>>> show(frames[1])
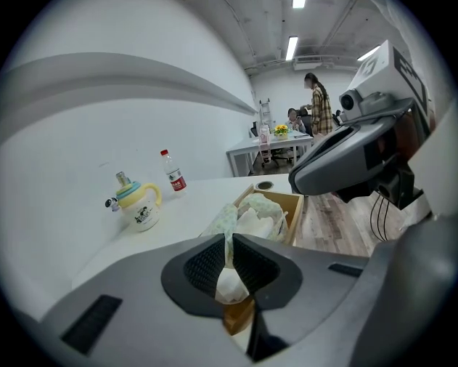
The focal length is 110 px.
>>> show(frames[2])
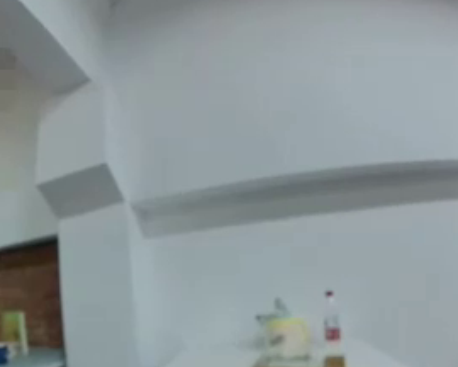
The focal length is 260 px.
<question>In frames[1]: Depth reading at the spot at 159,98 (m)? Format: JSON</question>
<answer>{"answer_m": 0.51}</answer>
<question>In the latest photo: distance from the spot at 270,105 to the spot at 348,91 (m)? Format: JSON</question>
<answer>{"answer_m": 0.39}</answer>
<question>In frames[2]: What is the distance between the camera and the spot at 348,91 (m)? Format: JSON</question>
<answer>{"answer_m": 1.26}</answer>
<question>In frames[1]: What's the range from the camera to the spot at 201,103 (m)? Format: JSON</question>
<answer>{"answer_m": 0.90}</answer>
